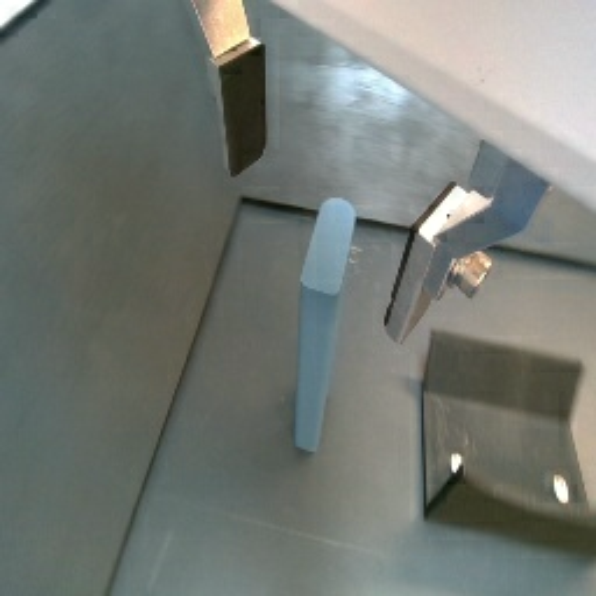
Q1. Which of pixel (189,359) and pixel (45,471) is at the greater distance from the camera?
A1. Pixel (189,359).

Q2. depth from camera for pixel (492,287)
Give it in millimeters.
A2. 372 millimeters.

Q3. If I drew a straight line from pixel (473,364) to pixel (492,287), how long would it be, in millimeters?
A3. 104 millimeters.

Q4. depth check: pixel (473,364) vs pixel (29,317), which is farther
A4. Pixel (473,364).

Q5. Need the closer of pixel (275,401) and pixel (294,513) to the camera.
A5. Pixel (294,513).

